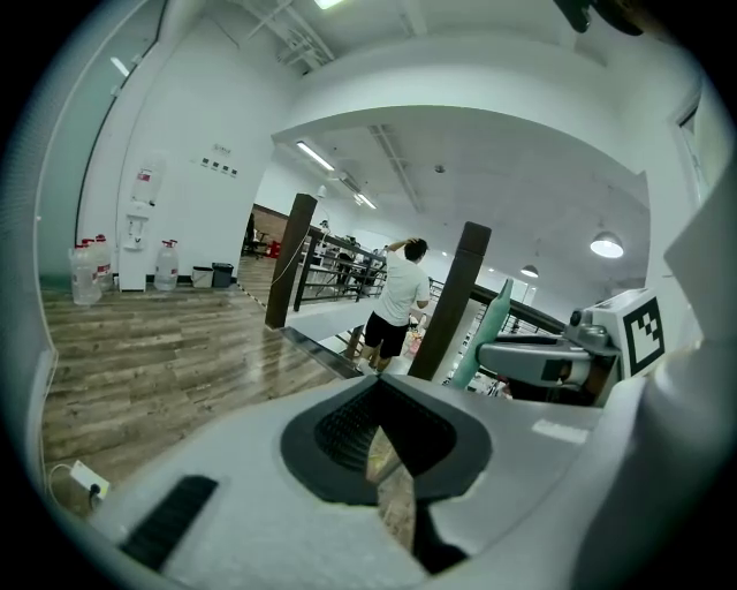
- Of the two, the spot at pixel <283, 332> and the teal handle at <494, 328>, which is closest to the camera?
- Of the teal handle at <494, 328> and the spot at pixel <283, 332>, the one nearer the lens is the teal handle at <494, 328>.
- What is the distance between the camera and the spot at pixel <386, 198>, in m?
- From where the picture was taken, the spot at pixel <386, 198> is about 6.18m away.
- How far is the spot at pixel <355, 216> beyond the spot at pixel <480, 239> as seen from the camera, in m?
- With the spot at pixel <480, 239> set to zero depth, the spot at pixel <355, 216> sits at 6.32m.
- Measure the straight-line distance from the teal handle at <494, 328> to the spot at pixel <355, 216>. Use m.
- A straight line from the teal handle at <494, 328> to the spot at pixel <355, 216> would be 7.75m long.
